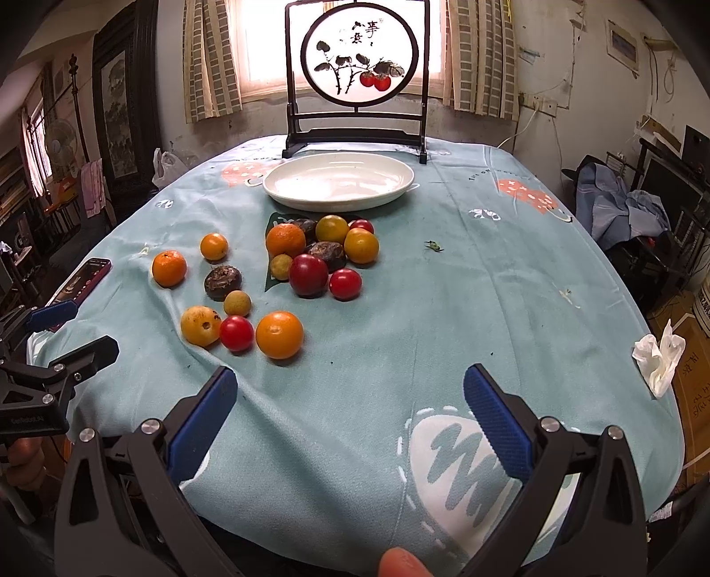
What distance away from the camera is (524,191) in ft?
1.469

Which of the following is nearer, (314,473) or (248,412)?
(314,473)

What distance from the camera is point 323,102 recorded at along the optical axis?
3.555 feet

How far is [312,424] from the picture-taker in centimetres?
16.6

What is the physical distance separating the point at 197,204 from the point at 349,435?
477mm

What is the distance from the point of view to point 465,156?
0.613 meters

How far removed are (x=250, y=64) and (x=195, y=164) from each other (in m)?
0.697

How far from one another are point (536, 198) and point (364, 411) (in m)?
0.514

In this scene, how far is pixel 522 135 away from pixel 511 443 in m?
1.428

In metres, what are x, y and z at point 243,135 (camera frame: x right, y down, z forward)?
(-0.591, -0.841, 1.235)

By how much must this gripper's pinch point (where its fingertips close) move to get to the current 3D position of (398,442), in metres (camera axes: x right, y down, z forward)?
(0.028, 0.059, 0.022)

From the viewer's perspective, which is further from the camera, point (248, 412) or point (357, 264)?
point (357, 264)

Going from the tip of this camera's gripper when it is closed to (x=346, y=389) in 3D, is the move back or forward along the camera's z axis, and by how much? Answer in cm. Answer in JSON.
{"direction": "forward", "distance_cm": 6.0}

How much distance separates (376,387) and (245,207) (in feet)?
1.177

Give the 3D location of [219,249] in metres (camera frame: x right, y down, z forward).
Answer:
(-0.160, -0.049, 0.302)

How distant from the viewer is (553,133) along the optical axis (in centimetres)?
90.5

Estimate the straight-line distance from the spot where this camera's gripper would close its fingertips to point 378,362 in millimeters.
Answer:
81

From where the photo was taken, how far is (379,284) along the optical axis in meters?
0.274

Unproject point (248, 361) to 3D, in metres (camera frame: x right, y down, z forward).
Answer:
(-0.086, 0.059, 0.210)

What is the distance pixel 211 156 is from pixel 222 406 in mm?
1678

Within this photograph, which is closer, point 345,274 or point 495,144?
point 345,274

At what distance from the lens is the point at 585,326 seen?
213mm

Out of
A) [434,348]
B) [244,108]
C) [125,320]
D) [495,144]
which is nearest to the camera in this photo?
[434,348]

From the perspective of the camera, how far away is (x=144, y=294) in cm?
26.9

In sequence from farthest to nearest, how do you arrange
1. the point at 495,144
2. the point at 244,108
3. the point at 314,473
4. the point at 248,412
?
the point at 244,108 → the point at 495,144 → the point at 248,412 → the point at 314,473

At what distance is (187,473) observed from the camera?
5.7cm

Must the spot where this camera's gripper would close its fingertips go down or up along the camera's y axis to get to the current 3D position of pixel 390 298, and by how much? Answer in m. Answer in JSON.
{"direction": "up", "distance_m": 0.028}
